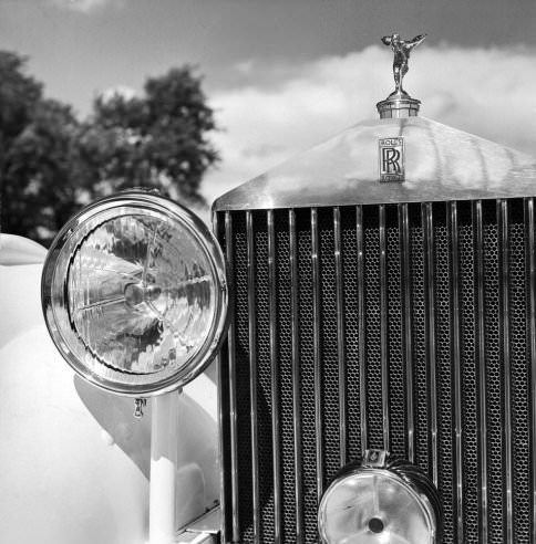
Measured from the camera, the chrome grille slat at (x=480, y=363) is 5 feet away.
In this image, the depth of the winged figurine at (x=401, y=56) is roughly 6 feet.
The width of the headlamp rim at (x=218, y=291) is 1 foot.
